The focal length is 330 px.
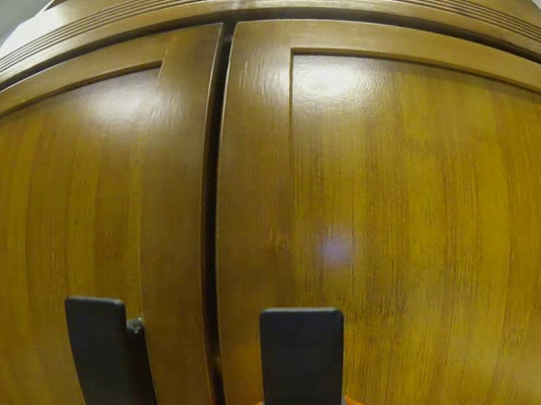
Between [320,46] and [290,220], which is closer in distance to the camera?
[290,220]

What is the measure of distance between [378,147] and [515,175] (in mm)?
83

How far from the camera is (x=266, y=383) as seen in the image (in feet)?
0.296

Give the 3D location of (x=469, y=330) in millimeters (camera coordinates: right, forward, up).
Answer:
(102, 125, -69)

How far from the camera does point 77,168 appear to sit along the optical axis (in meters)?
0.160

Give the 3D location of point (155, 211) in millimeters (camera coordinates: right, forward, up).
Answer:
(-46, 123, -3)

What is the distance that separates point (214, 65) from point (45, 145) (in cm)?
12.4

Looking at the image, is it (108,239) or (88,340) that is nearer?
(88,340)

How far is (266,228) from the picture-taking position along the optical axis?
0.123 meters

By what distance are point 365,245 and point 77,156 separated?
16.7 cm

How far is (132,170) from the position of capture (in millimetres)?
155

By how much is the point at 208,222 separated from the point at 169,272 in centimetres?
2.7

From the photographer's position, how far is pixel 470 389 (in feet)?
0.388

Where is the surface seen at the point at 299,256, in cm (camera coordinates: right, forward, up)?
(1.3, 13.8, -2.7)

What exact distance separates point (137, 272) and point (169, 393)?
6.8 cm

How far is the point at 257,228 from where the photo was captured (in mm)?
124

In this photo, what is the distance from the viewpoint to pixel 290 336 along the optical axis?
9.4cm

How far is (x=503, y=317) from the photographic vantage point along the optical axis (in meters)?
0.125

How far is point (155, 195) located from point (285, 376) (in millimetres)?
93

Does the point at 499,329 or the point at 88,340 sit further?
the point at 499,329

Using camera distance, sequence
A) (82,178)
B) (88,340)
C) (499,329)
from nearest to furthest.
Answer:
1. (88,340)
2. (499,329)
3. (82,178)

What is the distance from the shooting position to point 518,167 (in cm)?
13.9

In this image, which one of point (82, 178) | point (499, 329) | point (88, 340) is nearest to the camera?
point (88, 340)
